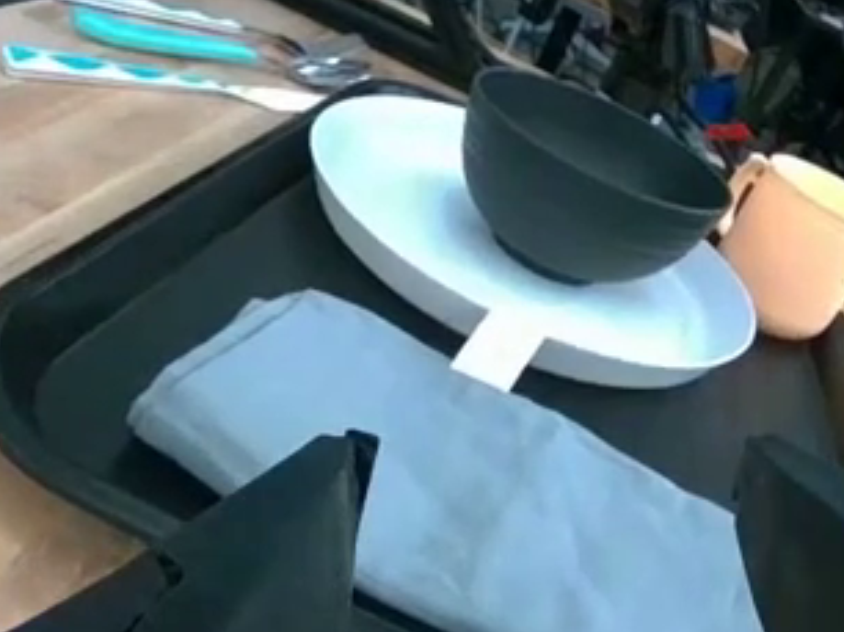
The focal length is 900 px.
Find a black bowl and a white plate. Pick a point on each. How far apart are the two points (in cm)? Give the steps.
Black bowl: pixel (602, 200), depth ≈ 41.2 cm
White plate: pixel (644, 332), depth ≈ 45.5 cm
Offset across the image ≈ 6.6 cm
Depth offset = 45.5 − 41.2 = 4.3 cm
Distance = √(offset across the image² + depth offset²) = √(6.6² + 4.3²) = 7.9 cm
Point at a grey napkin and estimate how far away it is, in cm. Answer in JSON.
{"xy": [539, 550], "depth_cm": 30.9}
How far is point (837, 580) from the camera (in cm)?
8.1
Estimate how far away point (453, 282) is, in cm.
42.3
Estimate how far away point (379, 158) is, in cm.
48.9
